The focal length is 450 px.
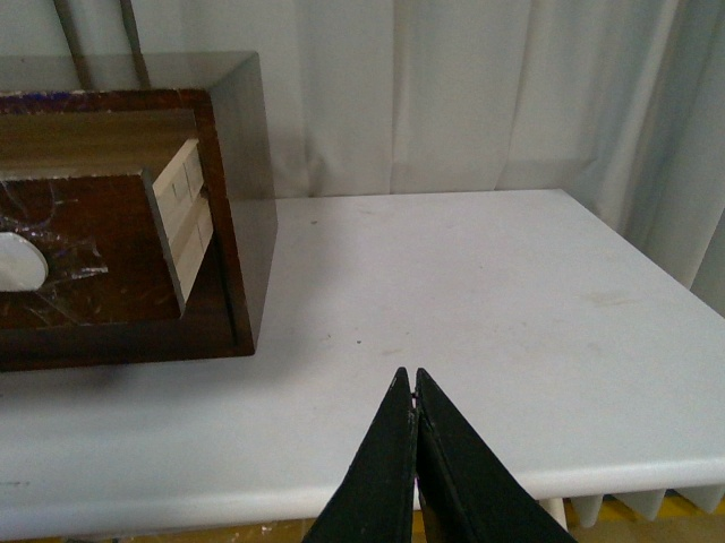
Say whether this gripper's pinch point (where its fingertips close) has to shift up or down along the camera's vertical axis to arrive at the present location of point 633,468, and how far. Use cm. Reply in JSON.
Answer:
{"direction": "down", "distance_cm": 10.4}

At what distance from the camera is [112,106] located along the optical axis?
0.269 m

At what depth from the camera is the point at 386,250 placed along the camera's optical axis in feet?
1.800

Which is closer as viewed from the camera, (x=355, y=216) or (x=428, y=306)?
(x=428, y=306)

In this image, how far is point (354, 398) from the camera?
346 mm

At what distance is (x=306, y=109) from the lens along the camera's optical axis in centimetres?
60.0

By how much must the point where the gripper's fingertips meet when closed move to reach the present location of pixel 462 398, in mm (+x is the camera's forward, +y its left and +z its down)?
(247, -69, 71)

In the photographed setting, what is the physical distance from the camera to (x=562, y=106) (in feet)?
2.031

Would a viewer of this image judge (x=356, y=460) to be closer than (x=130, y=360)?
Yes

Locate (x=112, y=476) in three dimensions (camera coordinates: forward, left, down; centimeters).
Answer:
(28.9, 16.2, 13.0)

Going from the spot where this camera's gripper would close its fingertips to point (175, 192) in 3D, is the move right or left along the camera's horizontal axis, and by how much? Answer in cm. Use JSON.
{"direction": "left", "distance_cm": 10.7}

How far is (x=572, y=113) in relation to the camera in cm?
62.5

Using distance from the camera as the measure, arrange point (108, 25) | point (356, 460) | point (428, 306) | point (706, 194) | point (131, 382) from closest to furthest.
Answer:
1. point (356, 460)
2. point (131, 382)
3. point (428, 306)
4. point (108, 25)
5. point (706, 194)

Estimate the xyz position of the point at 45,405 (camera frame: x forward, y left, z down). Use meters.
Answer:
(0.338, 0.240, 0.098)

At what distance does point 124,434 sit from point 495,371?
0.286 metres

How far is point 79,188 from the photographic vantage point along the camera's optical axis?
0.624ft

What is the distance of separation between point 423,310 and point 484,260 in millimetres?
127

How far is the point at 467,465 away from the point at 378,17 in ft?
1.904

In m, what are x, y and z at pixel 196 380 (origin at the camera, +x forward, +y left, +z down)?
(0.359, 0.133, 0.083)

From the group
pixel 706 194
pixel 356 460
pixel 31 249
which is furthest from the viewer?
pixel 706 194

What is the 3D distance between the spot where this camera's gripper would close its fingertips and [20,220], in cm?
18.9

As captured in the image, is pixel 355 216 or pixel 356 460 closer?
pixel 356 460

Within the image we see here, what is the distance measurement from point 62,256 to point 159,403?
0.172 meters

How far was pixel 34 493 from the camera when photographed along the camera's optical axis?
0.918ft

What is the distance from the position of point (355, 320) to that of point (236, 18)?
39.1 centimetres

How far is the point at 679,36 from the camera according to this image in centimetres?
56.1

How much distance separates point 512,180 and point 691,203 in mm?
234
